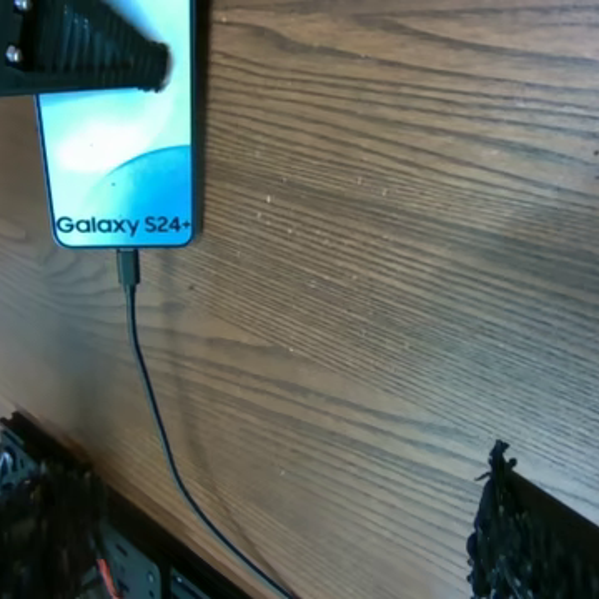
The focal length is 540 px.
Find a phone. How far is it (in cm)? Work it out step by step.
Position in the image: (117, 132)
Endpoints: (39, 125), (193, 123)
Size in the image = sqrt((193 - 39)^2 + (125 - 123)^2) = 154 px
Actual size ≈ 8.2 cm
Distance = focal length * actual size / size in the image = 540 * 8.2 / 154 = 28.8 cm
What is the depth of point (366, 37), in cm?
21.9
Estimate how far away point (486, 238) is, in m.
0.212
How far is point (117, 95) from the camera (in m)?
0.271
